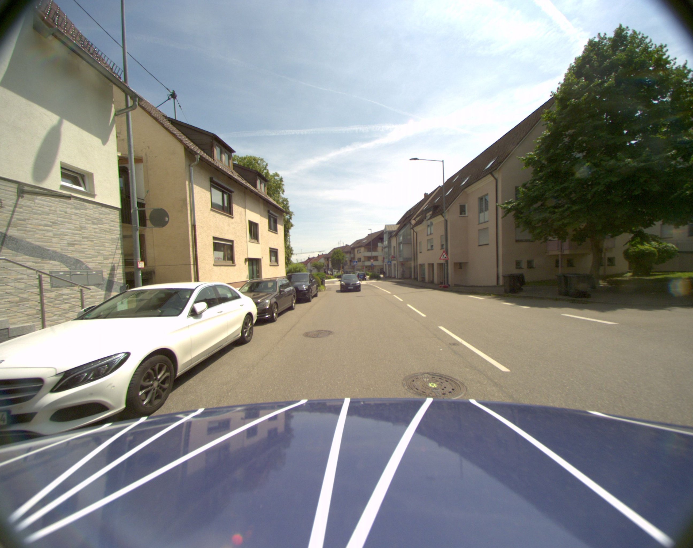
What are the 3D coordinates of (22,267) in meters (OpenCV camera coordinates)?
(-6.59, -0.20, 4.94)

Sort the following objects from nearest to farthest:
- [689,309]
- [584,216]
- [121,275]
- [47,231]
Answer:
[47,231], [121,275], [689,309], [584,216]

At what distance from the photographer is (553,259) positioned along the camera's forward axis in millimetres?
18107

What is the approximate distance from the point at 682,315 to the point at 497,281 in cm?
1110

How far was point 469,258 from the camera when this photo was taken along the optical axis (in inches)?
886

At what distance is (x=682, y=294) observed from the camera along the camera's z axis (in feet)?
33.1

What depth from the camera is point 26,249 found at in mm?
5003

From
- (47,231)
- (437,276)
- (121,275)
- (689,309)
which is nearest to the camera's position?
(47,231)

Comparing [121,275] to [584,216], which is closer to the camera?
[121,275]

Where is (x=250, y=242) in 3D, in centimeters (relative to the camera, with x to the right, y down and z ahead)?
(-642, -225, 1608)

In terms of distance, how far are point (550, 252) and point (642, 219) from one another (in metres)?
6.28

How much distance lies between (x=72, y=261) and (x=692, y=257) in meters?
35.0

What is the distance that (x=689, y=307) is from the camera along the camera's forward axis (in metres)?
8.37

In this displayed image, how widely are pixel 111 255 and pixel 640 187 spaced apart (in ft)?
64.9

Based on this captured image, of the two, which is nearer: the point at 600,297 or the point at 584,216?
the point at 600,297

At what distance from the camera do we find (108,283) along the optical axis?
6723mm

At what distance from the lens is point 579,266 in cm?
1821

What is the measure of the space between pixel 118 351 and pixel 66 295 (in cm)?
501

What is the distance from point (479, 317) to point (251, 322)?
24.3 ft

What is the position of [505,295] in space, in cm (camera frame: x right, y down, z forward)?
(875, 101, 1352)

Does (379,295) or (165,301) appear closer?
(165,301)

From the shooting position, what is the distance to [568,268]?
18.2 m

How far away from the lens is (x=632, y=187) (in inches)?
420
